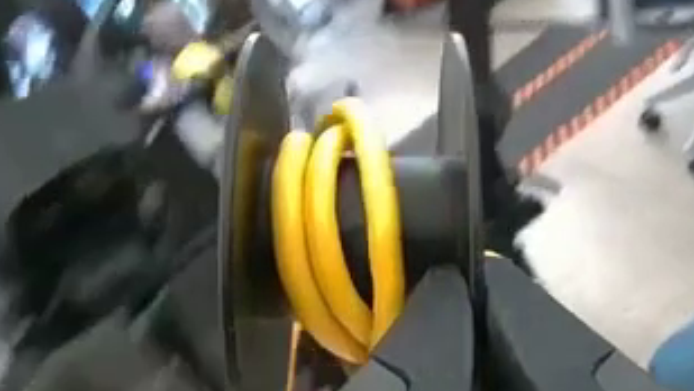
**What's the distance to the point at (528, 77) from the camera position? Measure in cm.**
About 300.6 centimeters.

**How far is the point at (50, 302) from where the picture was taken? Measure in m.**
About 0.238 meters.

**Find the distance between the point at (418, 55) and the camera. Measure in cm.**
About 407.1 centimeters.

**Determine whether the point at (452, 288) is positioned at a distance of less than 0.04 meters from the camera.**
No.

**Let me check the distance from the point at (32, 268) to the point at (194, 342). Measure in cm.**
About 5.6 centimeters.

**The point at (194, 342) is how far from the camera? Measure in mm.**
About 240 millimeters.

